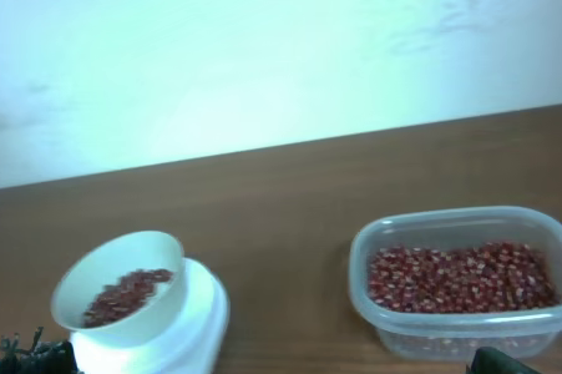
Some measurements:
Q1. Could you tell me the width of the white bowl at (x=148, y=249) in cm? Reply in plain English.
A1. 12.1cm wide.

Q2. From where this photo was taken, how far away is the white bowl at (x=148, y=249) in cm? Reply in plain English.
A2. Approximately 40.6cm.

